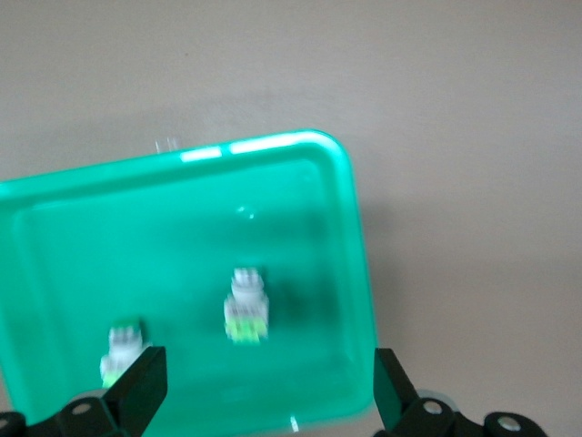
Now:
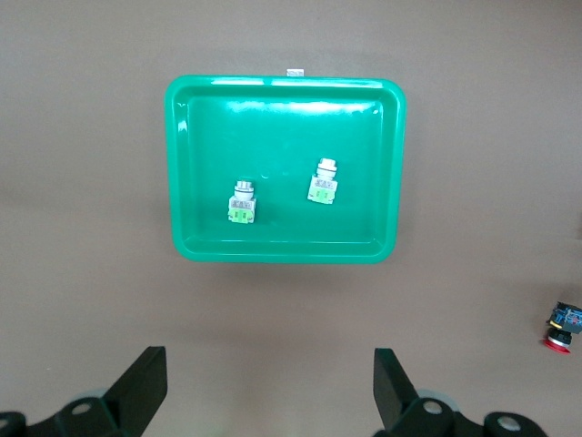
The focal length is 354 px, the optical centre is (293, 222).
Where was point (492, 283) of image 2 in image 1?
[552, 400]
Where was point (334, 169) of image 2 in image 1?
[257, 282]
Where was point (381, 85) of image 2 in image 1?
[305, 138]
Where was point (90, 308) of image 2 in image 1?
out of view
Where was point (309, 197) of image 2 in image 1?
[226, 335]
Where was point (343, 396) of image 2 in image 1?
out of view
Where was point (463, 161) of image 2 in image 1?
[463, 225]
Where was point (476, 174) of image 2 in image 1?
[489, 240]
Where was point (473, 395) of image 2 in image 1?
out of view
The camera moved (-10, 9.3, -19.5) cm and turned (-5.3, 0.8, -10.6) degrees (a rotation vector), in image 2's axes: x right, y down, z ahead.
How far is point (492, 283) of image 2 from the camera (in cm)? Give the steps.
In image 1: (552, 400)
Lens distortion: small
With the camera's turn undone = (552, 400) rotated by (5.3, -0.8, 10.6) degrees = (501, 400)
Shift in y = 400 - 283 = 117 px
Pixels from centre = 400 - 222 = 178 px
Depth = (focal length × move down - pixels from centre × move ahead) / shift = (354 × 9.3 - 178 × (-19.5)) / 117 = (3292.2 - (-3471)) / 117 = 6763.2 / 117 = 57.8 cm
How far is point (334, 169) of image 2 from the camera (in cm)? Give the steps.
In image 1: (257, 282)
Lens distortion: small
With the camera's turn undone = (257, 282) rotated by (5.3, -0.8, 10.6) degrees = (245, 241)
Shift in x = 245 - 334 = -89 px
Pixels from centre = 245 - 293 = -48 px
Depth = (focal length × move right - pixels from centre × move ahead) / shift = (354 × (-10) - (-48) × (-19.5)) / (-89) = (-3540 - 936) / (-89) = -4476 / (-89) = 50.3 cm
